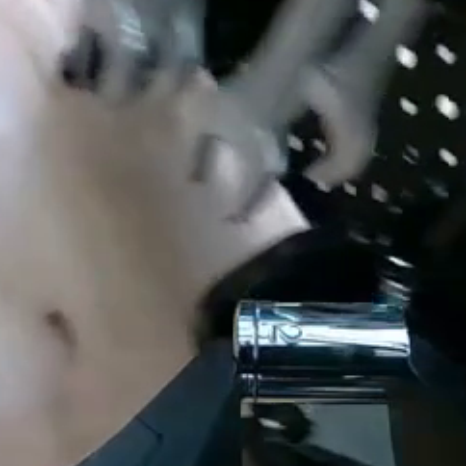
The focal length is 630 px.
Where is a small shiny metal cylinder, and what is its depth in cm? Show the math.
Pixel: (322, 353)
Endpoints: (235, 351), (409, 351)
Size in pixels = 409 - 235 = 174 px
True size ≈ 2.7 cm
Depth = focal length × true size / size in pixels = 630 × 2.7 / 174 = 9.8 cm
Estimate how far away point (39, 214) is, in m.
0.26
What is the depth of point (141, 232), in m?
0.28
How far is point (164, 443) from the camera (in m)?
0.07
